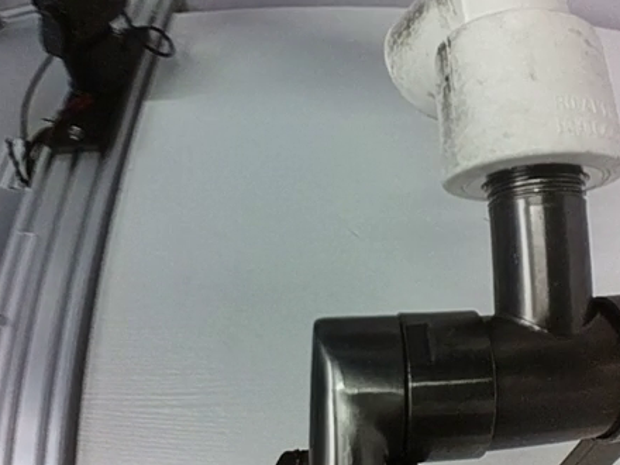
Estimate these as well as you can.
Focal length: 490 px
Input: Straight-line distance, the spot at pixel (45, 152) to the spot at pixel (261, 233)?
[A] 0.25 m
[B] 0.55 m
Output: [A]
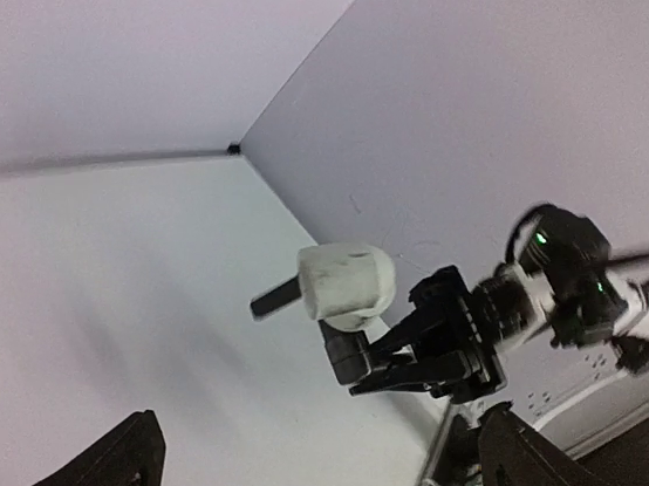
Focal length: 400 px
Input: Straight-line distance, the spot at pixel (166, 34) to the spot at pixel (557, 42)?
[A] 0.94 m
[B] 0.66 m
Output: [B]
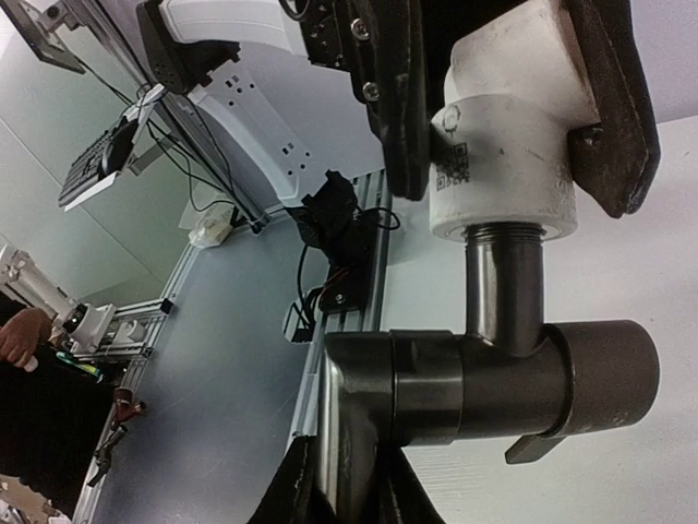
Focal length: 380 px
Input: Straight-line distance, the spot at pixel (83, 216) to the spot at pixel (597, 236)?
[A] 3.81 m
[B] 1.88 m
Output: [B]
